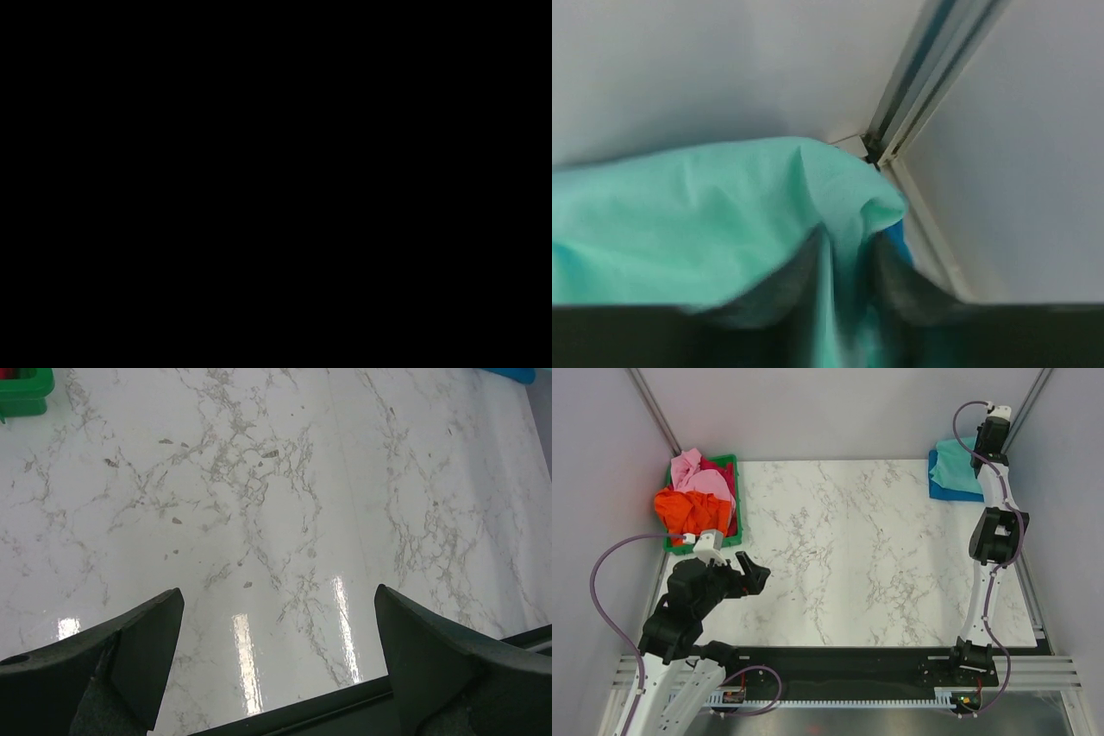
the mint-teal t-shirt near (687, 233) sideways correction: left by 8 centimetres
fingertips to the mint-teal t-shirt near (687, 233) along approach axis: 3 centimetres
fingertip-to-metal frame post near (952, 38) distance: 14 centimetres
